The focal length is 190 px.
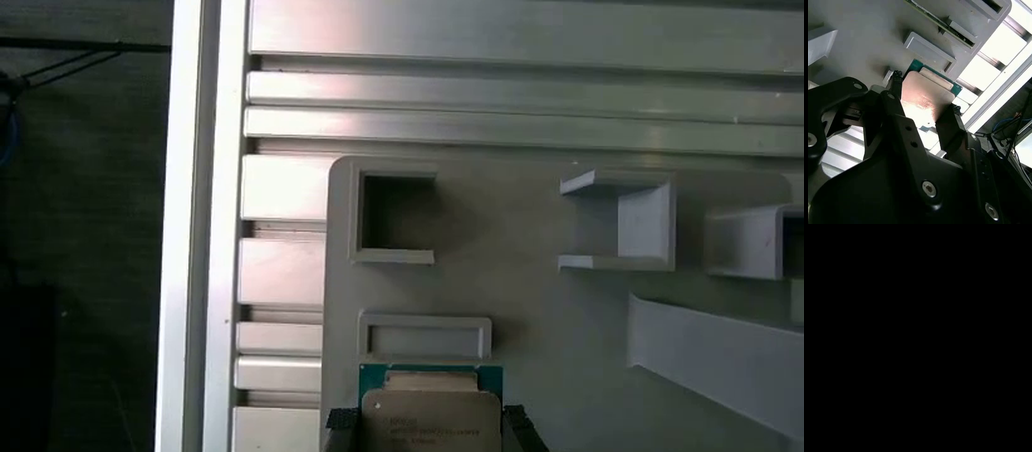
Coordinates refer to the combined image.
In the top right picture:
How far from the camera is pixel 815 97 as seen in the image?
0.081 metres

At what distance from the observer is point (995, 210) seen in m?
0.069

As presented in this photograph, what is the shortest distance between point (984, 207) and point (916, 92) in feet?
0.304

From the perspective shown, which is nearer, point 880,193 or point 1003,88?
point 880,193

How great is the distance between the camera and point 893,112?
0.312 ft

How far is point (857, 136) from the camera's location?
0.277 metres

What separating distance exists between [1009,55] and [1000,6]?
69 millimetres

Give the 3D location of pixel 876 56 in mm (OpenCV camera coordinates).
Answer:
(-49, -62, 206)

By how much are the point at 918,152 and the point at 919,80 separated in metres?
0.072

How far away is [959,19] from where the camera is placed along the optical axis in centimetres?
18.7

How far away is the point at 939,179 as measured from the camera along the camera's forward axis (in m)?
0.068

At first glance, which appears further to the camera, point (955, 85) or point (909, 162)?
point (955, 85)

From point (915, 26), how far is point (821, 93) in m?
0.138

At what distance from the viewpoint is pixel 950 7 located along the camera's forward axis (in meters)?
0.181

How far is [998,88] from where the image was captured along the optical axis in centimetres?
24.0

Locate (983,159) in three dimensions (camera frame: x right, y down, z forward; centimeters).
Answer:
(3.3, 2.4, 9.7)

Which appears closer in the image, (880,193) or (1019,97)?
(880,193)
